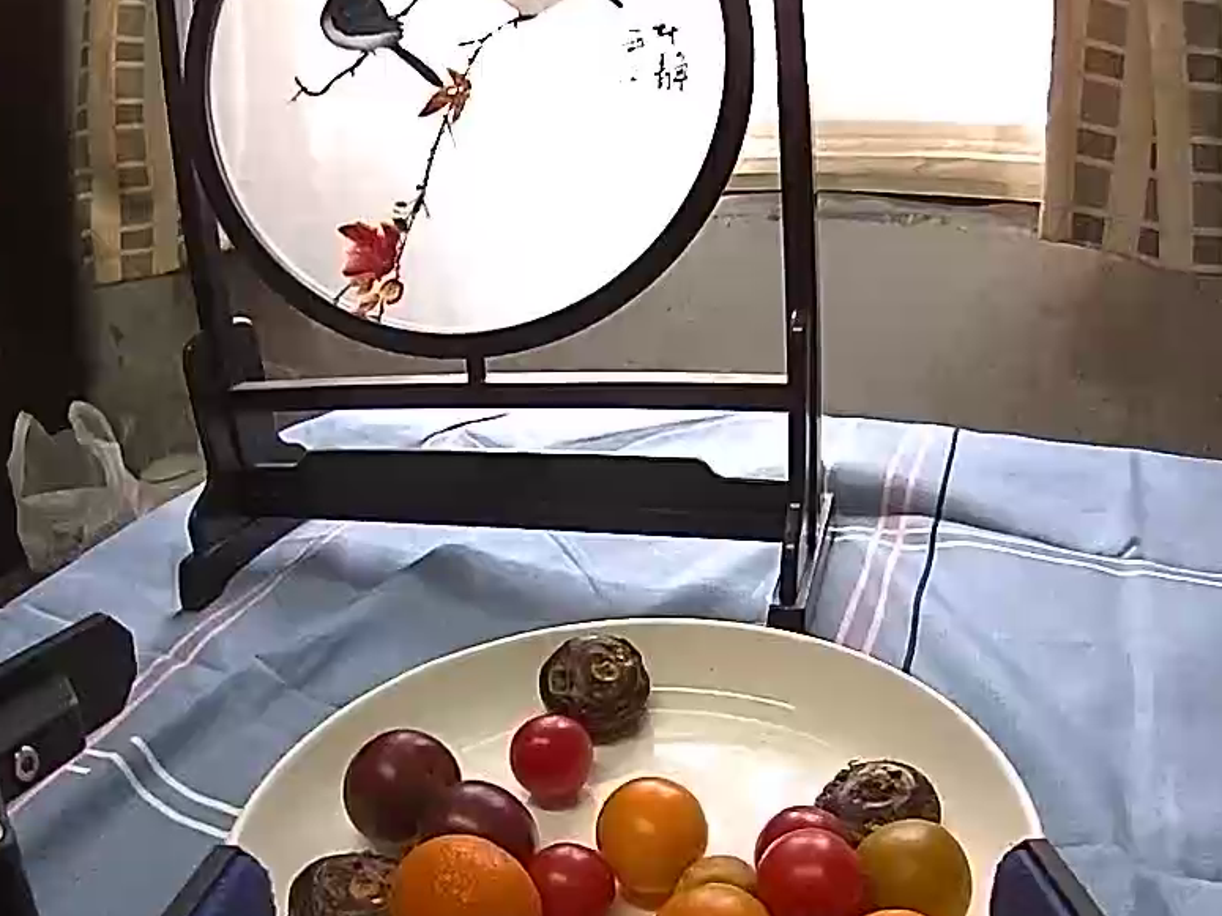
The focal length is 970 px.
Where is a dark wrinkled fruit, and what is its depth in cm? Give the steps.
Location: (598, 678)
Endpoints: (553, 653), (645, 711)
Span in pixels = sqrt((645 - 553)^2 + (711 - 653)^2) = 109 px
Physical span: about 4.2 cm
Depth = focal length * physical span / span in pixels = 970 * 4.2 / 109 = 37.4 cm
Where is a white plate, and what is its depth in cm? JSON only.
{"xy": [756, 713], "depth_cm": 37.1}
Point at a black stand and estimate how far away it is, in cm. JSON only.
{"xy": [265, 486], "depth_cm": 56.3}
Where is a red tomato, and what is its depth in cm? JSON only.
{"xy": [808, 891], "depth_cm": 24.8}
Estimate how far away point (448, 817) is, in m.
0.289
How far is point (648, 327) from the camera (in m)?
1.186
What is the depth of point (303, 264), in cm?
48.0
